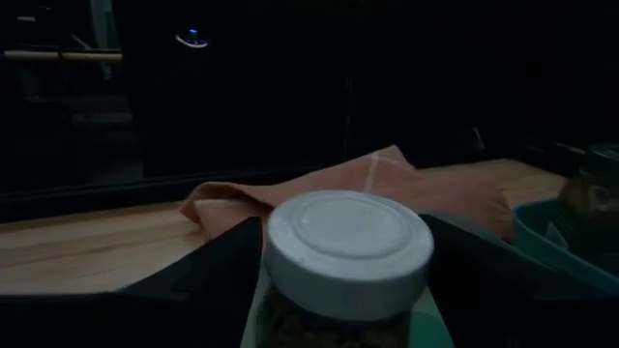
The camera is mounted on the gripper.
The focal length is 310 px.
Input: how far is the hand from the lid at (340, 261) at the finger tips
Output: 42 millimetres
